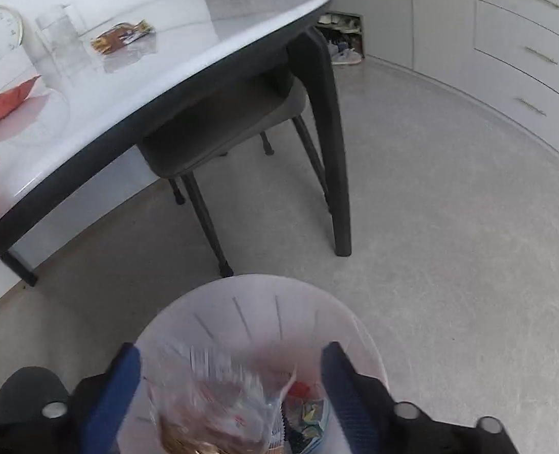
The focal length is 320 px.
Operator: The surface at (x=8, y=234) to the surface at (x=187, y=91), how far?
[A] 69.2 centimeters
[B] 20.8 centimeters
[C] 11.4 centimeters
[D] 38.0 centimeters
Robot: [C] 11.4 centimeters
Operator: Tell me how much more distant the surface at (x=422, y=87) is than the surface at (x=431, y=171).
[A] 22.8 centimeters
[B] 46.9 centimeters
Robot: [B] 46.9 centimeters
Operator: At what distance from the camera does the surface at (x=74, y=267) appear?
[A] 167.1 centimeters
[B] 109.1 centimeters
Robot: [B] 109.1 centimeters
